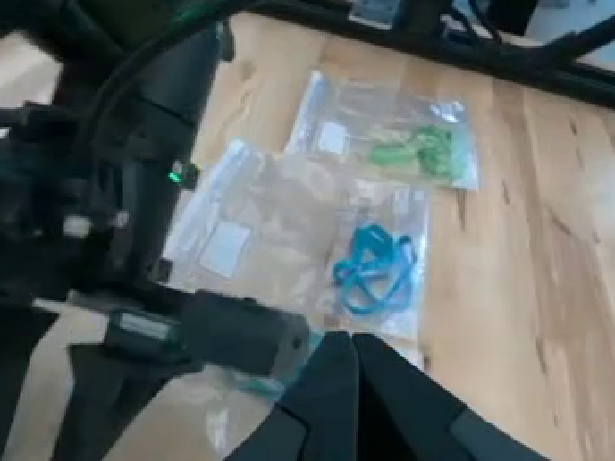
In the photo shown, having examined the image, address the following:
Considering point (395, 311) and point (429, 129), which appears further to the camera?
point (429, 129)

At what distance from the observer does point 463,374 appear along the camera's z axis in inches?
12.25

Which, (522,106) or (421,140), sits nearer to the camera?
(421,140)

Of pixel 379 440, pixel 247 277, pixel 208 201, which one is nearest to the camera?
pixel 379 440

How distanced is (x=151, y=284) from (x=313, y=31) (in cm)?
53.7

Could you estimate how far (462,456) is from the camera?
0.061 m

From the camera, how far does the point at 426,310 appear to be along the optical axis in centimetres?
34.6

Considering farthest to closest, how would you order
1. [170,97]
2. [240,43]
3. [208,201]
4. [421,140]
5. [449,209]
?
[240,43] > [421,140] > [449,209] > [208,201] > [170,97]

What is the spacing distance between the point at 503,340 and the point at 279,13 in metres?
0.495

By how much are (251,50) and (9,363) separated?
459mm

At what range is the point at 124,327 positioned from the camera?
18.7 cm

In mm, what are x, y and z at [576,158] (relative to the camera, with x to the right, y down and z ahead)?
(251, -67, 547)

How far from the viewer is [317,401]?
75 millimetres

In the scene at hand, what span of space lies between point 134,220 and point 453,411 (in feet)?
0.476

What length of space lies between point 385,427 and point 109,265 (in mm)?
132

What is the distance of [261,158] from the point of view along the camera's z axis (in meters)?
0.444

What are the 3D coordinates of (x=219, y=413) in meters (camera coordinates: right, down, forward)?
(-0.041, 0.085, 0.263)

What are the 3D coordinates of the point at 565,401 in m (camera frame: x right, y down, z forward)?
(0.140, 0.093, 0.310)

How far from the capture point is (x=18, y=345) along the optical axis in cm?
20.9

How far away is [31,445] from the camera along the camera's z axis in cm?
23.3

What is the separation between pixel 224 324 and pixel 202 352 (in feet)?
0.038

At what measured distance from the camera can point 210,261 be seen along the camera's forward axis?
0.342 metres

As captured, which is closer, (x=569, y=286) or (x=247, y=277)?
(x=247, y=277)
